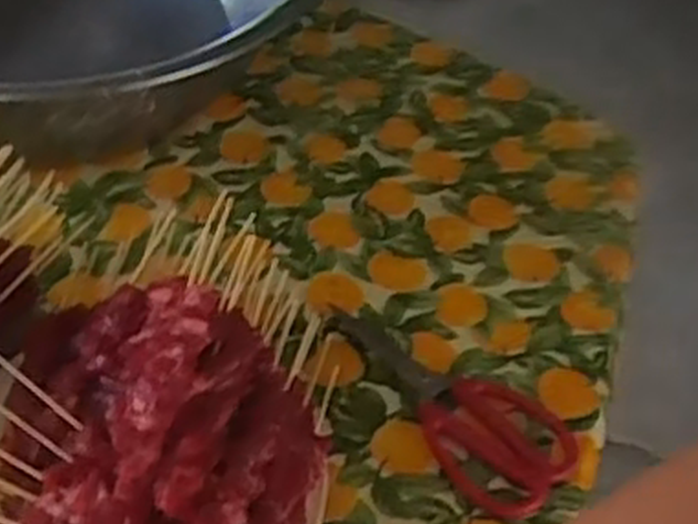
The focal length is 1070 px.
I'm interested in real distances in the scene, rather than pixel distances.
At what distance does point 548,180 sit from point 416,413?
33.7cm

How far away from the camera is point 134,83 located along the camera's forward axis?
816mm

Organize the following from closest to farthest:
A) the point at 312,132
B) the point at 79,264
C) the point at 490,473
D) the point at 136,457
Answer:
the point at 136,457, the point at 490,473, the point at 79,264, the point at 312,132

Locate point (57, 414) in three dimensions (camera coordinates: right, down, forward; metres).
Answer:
(-0.189, 0.099, 0.682)

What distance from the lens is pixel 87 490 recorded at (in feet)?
2.135

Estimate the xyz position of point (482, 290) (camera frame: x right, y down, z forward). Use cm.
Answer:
(11.3, 2.3, 93.1)

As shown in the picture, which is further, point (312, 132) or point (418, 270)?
point (312, 132)

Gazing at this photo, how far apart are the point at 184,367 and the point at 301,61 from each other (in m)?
0.556

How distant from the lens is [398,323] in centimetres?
88.7

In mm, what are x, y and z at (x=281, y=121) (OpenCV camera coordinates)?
(-68, -141, 1061)

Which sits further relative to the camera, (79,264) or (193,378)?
(79,264)

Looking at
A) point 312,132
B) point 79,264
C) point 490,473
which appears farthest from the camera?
point 312,132

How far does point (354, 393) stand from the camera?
0.828 m

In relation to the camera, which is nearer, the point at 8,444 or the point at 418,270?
the point at 8,444

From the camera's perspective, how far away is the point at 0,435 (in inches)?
26.64

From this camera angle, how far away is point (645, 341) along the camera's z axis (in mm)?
1997

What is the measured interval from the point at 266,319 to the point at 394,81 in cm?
36.2

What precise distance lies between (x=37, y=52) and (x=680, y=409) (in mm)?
1412

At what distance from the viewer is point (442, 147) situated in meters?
1.070

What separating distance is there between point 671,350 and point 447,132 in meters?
1.098

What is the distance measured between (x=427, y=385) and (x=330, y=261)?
6.18 inches

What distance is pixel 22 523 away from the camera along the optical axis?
64.7 cm

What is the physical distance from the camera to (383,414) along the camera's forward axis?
2.683 ft
